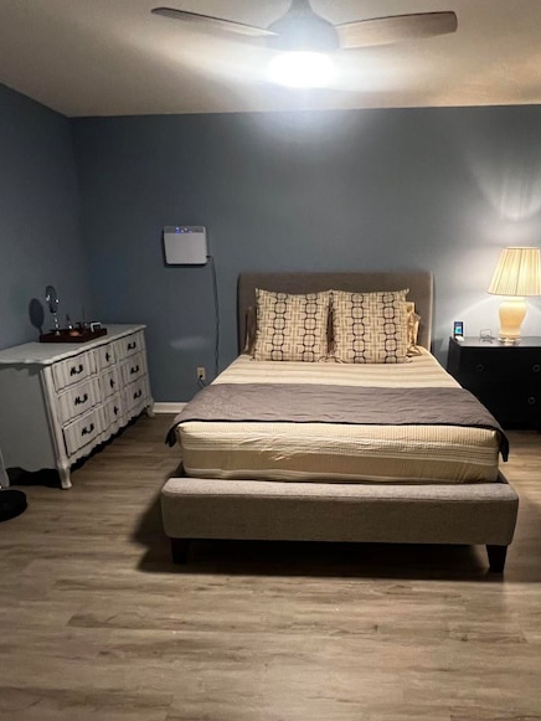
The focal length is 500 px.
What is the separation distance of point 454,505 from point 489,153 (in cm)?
296

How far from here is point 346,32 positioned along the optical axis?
2042 mm

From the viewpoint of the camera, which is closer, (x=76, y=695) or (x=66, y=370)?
(x=76, y=695)

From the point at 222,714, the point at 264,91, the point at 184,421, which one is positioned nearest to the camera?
the point at 222,714

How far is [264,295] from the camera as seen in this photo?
3841 mm

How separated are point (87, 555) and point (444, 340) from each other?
10.2 feet

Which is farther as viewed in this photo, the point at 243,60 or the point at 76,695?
the point at 243,60

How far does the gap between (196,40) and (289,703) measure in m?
2.93

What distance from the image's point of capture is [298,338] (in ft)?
11.9

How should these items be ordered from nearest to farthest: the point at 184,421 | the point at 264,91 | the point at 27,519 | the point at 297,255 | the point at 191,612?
the point at 191,612 → the point at 184,421 → the point at 27,519 → the point at 264,91 → the point at 297,255

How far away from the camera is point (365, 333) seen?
358 centimetres

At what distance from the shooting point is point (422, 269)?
160 inches

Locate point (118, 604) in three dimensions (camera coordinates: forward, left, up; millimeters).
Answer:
(1999, 624, -1012)

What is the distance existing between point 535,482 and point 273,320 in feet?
6.82

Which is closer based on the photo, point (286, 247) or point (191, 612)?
point (191, 612)

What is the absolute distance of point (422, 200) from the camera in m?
3.99

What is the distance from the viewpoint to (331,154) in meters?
4.05

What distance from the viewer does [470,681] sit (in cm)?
150

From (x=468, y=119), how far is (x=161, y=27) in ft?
7.66

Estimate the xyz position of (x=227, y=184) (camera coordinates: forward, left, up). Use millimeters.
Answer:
(4209, 318, 1356)

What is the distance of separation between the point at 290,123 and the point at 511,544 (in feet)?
11.0

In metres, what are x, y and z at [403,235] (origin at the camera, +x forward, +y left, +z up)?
(4.05, -1.07, 0.97)

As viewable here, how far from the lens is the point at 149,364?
4.54 m
